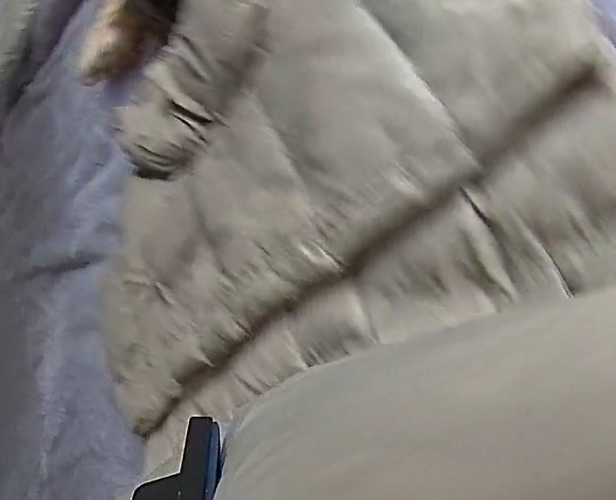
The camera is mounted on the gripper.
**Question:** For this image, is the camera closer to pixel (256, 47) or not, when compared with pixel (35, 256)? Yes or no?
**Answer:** yes

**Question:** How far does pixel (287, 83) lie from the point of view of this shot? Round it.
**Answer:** 33 centimeters

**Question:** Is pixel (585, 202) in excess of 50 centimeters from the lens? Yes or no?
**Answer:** no

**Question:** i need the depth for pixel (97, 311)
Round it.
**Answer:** 63 centimeters

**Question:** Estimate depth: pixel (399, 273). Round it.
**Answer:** 29 centimeters

